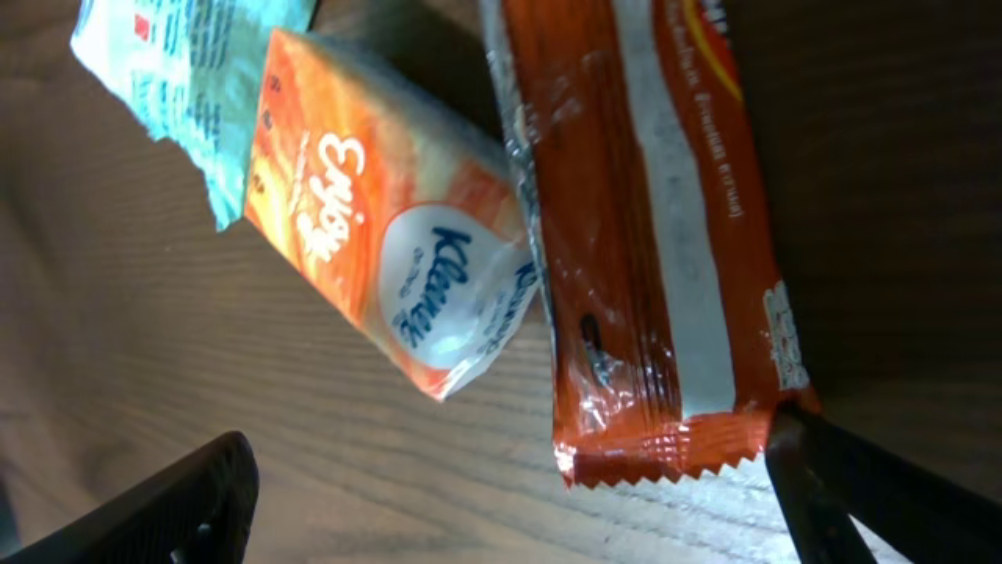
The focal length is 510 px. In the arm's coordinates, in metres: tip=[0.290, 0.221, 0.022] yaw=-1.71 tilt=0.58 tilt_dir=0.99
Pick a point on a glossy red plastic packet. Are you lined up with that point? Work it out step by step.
Glossy red plastic packet: pixel (631, 151)
Going straight down, the gripper lands at: (567, 402)
Error right in the image ~ 0.020 m
Error up in the image ~ 0.057 m
Image right, in the arm's axes = (cos(yaw), sin(yaw)) = (cos(-1.71), sin(-1.71)) = (-0.139, -0.990)
Image up, in the arm's axes = (-sin(yaw), cos(yaw)) = (0.990, -0.139)
Move = error right * image right + error up * image up = 0.020 * (-0.139, -0.990) + 0.057 * (0.990, -0.139) = (0.054, -0.028) m
Goal = tip + move = (0.290, 0.221) + (0.054, -0.028) = (0.344, 0.193) m
Distance to move = sqrt(0.054**2 + (-0.028)**2) = 0.061 m
Lined up (within 0.02 m)? 0.061 >= 0.02, so no
